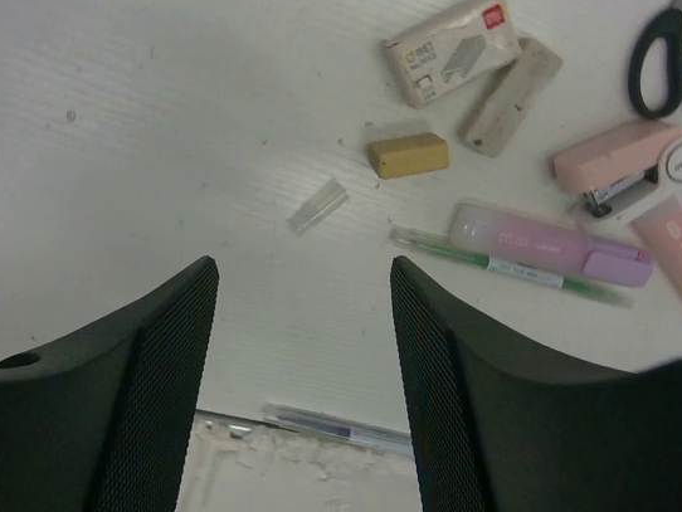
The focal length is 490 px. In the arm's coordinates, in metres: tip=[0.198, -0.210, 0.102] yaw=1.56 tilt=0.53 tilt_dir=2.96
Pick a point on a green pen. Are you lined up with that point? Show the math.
Green pen: at (434, 244)
Going straight down, the gripper lands at: (284, 200)
Error right in the picture: about 0.079 m
Error up in the picture: about -0.027 m
Picture right, in the arm's axes = (cos(yaw), sin(yaw)) = (cos(1.56), sin(1.56)) = (0.011, 1.000)
Picture up, in the arm's axes = (-sin(yaw), cos(yaw)) = (-1.000, 0.011)
Move = error right * picture right + error up * picture up = 0.079 * (0.011, 1.000) + (-0.027) * (-1.000, 0.011) = (0.028, 0.079) m
Goal = tip + move = (0.198, -0.210) + (0.028, 0.079) = (0.226, -0.131) m
Length of the move = sqrt(0.028^2 + 0.079^2) = 0.084 m
Lined up (within 0.02 m)? 0.084 >= 0.02, so no
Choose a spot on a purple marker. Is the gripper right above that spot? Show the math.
Purple marker: at (482, 229)
Going straight down, the gripper lands at: (284, 200)
Error right in the picture: about 0.100 m
Error up in the picture: about -0.016 m
Picture right, in the arm's axes = (cos(yaw), sin(yaw)) = (cos(1.56), sin(1.56)) = (0.011, 1.000)
Picture up, in the arm's axes = (-sin(yaw), cos(yaw)) = (-1.000, 0.011)
Move = error right * picture right + error up * picture up = 0.100 * (0.011, 1.000) + (-0.016) * (-1.000, 0.011) = (0.017, 0.100) m
Goal = tip + move = (0.198, -0.210) + (0.017, 0.100) = (0.215, -0.110) m
Length of the move = sqrt(0.017^2 + 0.100^2) = 0.101 m
Lined up (within 0.02 m)? 0.101 >= 0.02, so no
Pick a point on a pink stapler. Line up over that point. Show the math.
Pink stapler: at (624, 171)
Going straight down, the gripper lands at: (284, 200)
Error right in the picture: about 0.162 m
Error up in the picture: about 0.017 m
Picture right, in the arm's axes = (cos(yaw), sin(yaw)) = (cos(1.56), sin(1.56)) = (0.011, 1.000)
Picture up, in the arm's axes = (-sin(yaw), cos(yaw)) = (-1.000, 0.011)
Move = error right * picture right + error up * picture up = 0.162 * (0.011, 1.000) + 0.017 * (-1.000, 0.011) = (-0.015, 0.162) m
Goal = tip + move = (0.198, -0.210) + (-0.015, 0.162) = (0.183, -0.048) m
Length of the move = sqrt((-0.015)^2 + 0.162^2) = 0.163 m
Lined up to begin with (within 0.02 m)? 0.163 >= 0.02, so no
